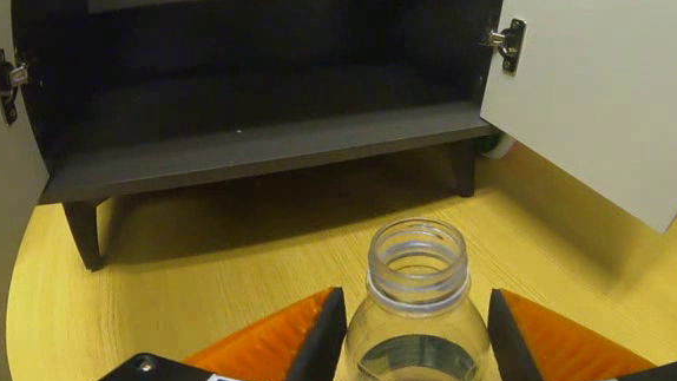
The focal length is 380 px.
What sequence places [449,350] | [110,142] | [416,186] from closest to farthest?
[449,350] < [110,142] < [416,186]

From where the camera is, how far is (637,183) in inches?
8.23

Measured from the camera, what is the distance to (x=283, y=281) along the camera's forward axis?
33.4 centimetres

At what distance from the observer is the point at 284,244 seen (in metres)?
0.37

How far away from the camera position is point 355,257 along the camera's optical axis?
35.5 cm

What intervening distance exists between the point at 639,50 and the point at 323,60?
434 mm

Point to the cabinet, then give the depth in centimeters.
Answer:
(257, 146), 32.1 centimeters

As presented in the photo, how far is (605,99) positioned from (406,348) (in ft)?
0.79

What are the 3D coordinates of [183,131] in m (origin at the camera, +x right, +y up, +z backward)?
(-0.157, 0.060, -0.350)

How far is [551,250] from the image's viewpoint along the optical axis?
34.5 centimetres

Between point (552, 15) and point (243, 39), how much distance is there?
41.7cm

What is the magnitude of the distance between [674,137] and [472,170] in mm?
248

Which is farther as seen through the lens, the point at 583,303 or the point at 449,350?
the point at 583,303

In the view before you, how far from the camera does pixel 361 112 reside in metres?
0.37

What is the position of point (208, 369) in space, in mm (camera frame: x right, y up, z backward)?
(-41, -61, -96)

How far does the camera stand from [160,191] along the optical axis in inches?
17.23

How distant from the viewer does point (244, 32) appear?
0.49 meters

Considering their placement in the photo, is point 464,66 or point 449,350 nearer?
point 449,350
